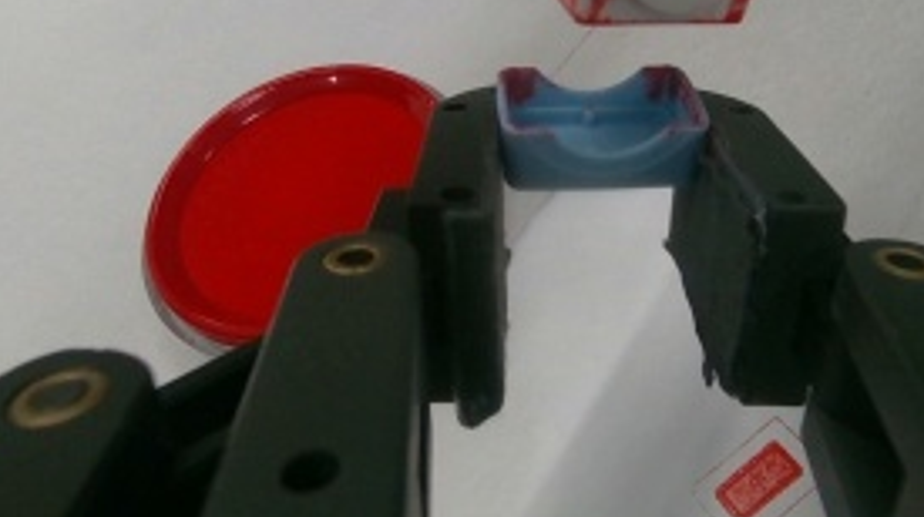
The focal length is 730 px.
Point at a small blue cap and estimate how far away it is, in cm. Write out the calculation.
Location: (603, 129)
Edges: (502, 129), (707, 129)
Span in pixels = 707 - 502 = 205 px
Real span ≈ 2.9 cm
Depth = focal length * real span / span in pixels = 730 * 2.9 / 205 = 10.3 cm
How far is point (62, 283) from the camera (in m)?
0.178
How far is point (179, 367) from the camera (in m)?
0.159
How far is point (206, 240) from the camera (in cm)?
16.3
